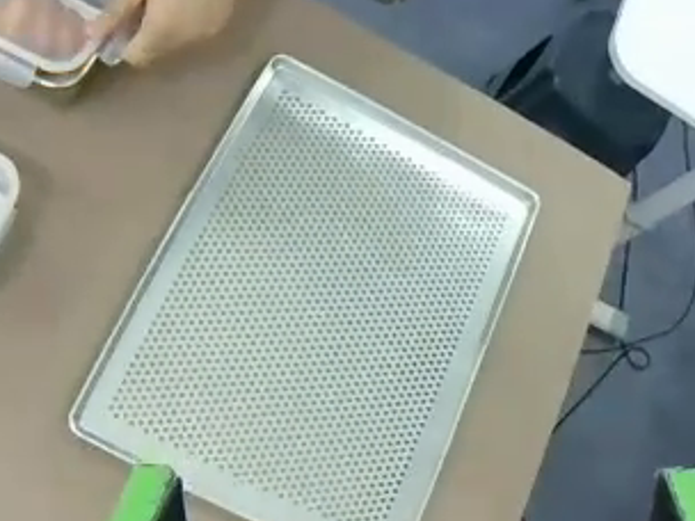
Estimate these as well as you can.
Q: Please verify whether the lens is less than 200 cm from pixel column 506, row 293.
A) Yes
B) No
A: A
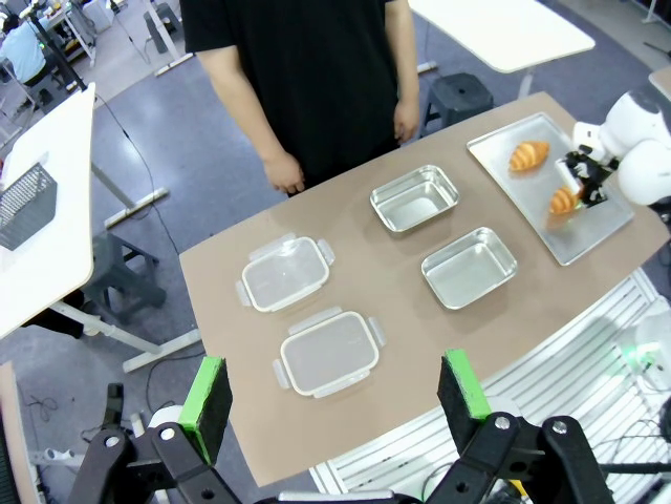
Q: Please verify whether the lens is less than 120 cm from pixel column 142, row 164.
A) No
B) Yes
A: A
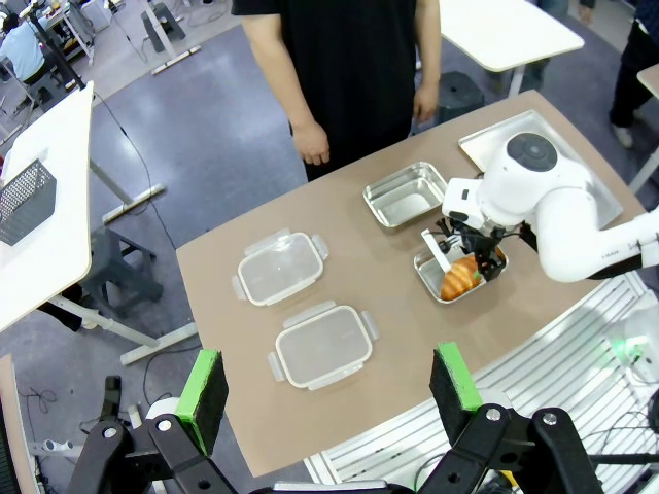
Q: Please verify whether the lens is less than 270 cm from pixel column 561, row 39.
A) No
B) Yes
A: B
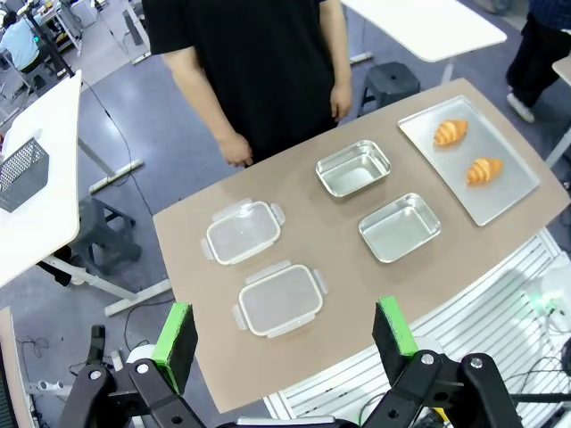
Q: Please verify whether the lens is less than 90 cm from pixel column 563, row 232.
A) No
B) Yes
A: A
